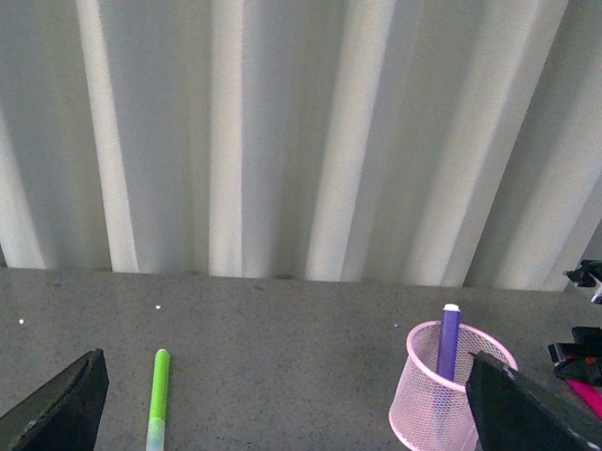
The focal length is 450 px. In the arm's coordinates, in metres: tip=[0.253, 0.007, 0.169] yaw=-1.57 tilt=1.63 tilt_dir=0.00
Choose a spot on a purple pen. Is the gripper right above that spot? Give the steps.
Purple pen: pixel (450, 313)
Where the gripper would land: below the image
Offset right in the image ≈ 0.185 m
Offset up in the image ≈ 0.265 m
Image right, in the arm's axes = (cos(yaw), sin(yaw)) = (cos(-1.57), sin(-1.57)) = (0.001, -1.000)
Image up, in the arm's axes = (-sin(yaw), cos(yaw)) = (1.000, 0.001)
Move = offset right * image right + offset up * image up = 0.185 * (0.001, -1.000) + 0.265 * (1.000, 0.001) = (0.265, -0.185) m
New position = tip + move = (0.253, 0.007) + (0.265, -0.185) = (0.518, -0.178) m
Distance to move = sqrt(0.265^2 + (-0.185)^2) = 0.323 m
Lined up (within 0.02 m)? 0.323 >= 0.02, so no
